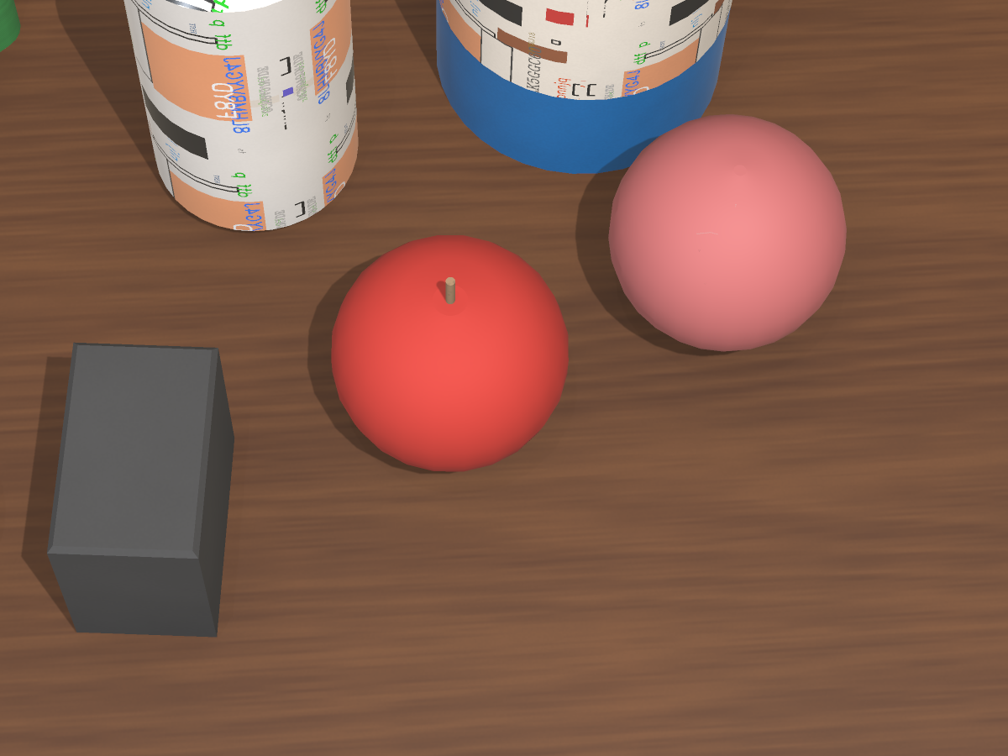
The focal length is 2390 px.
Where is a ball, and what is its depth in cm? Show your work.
Pixel: (727, 233)
Opposite edges: (610, 218), (844, 247)
Span in the image = sqrt((844 - 610)**2 + (247 - 218)**2) = 236 px
True span ~ 6.5 cm
Distance from the camera = focal length * true span / span in the image = 2390 * 6.5 / 236 = 65.8 cm
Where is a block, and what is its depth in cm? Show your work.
Pixel: (143, 490)
Opposite edges: (128, 634), (154, 345)
Span in the image = sqrt((154 - 128)**2 + (634 - 345)**2) = 290 px
True span ~ 8.1 cm
Distance from the camera = focal length * true span / span in the image = 2390 * 8.1 / 290 = 66.8 cm
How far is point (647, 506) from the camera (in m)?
0.672
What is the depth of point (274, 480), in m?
0.673
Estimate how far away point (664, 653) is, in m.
0.652
